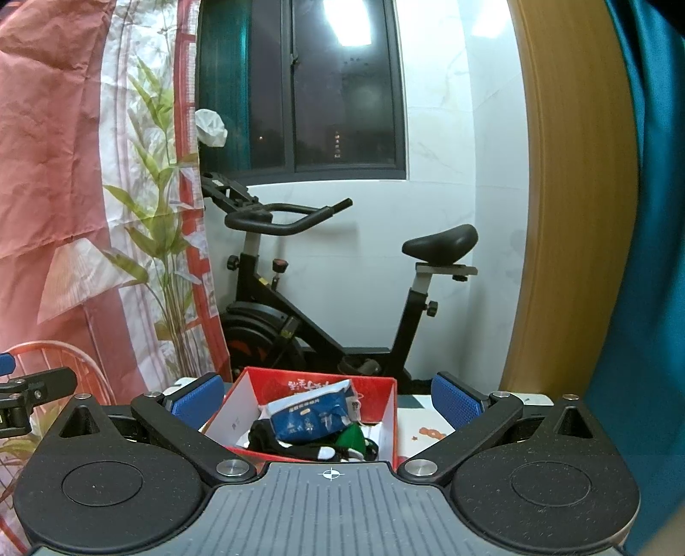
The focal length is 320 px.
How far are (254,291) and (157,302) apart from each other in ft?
1.43

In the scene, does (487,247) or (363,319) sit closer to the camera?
(487,247)

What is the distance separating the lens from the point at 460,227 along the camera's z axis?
0.93 metres

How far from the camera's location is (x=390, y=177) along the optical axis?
1.24 m

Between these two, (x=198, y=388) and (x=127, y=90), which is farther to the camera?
(x=127, y=90)

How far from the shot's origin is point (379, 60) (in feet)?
3.72

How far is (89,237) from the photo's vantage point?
517 mm

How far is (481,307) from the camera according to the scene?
1.10 meters

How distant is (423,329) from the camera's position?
1.38 m

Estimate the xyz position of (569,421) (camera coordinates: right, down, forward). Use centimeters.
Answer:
(7.0, 3.5, 6.8)

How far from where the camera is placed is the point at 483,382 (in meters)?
1.00

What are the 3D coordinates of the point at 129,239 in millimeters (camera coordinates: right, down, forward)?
(-467, -139, 642)

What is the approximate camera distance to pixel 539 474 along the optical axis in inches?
1.82

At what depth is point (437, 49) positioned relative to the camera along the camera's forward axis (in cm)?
100.2

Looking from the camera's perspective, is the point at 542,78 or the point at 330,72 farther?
the point at 330,72

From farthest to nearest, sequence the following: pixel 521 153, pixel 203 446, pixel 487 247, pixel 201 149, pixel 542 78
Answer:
1. pixel 201 149
2. pixel 487 247
3. pixel 521 153
4. pixel 542 78
5. pixel 203 446

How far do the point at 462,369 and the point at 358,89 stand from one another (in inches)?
52.79

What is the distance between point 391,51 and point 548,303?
121.9 cm

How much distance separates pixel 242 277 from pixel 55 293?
0.73 metres

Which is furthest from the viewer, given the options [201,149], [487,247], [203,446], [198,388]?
[201,149]

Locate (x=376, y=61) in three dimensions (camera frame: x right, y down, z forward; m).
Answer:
(0.216, -1.067, 1.141)

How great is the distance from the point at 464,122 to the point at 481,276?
636mm

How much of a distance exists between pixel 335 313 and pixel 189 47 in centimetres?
121.1
